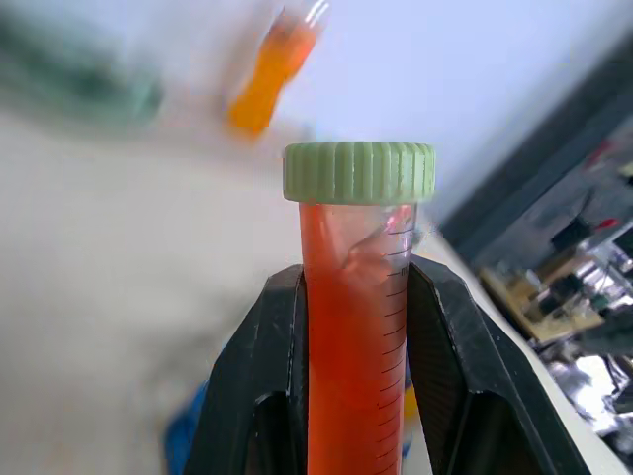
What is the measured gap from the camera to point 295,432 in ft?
0.199

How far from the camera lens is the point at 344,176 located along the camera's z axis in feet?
0.253

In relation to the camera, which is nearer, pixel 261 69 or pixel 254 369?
pixel 254 369

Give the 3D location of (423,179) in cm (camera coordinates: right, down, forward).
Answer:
(2.2, -1.3, 8.2)

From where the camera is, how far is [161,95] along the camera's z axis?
511 millimetres

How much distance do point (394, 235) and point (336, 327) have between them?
24 mm

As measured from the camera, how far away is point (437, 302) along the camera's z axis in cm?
7.4

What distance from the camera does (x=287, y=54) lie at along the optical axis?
0.531m

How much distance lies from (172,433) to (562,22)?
107.0 cm

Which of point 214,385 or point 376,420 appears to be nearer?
point 214,385

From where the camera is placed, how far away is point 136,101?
0.434 metres

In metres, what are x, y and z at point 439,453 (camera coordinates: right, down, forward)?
(0.021, 0.037, 0.067)

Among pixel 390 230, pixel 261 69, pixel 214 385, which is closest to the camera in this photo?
pixel 214 385

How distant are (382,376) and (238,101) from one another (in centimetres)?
55.3

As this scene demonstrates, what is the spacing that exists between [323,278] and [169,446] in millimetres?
198

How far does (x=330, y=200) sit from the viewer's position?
0.079m

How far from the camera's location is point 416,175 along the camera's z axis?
80mm

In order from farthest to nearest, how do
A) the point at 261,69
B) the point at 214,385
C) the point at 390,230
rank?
the point at 261,69, the point at 390,230, the point at 214,385

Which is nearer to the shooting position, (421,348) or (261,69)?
(421,348)

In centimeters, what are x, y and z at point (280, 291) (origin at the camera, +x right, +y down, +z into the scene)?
(-0.8, 1.1, 8.2)

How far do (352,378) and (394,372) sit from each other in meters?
0.011

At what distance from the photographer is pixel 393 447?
9.8cm

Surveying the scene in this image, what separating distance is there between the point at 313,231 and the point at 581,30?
112.8 centimetres
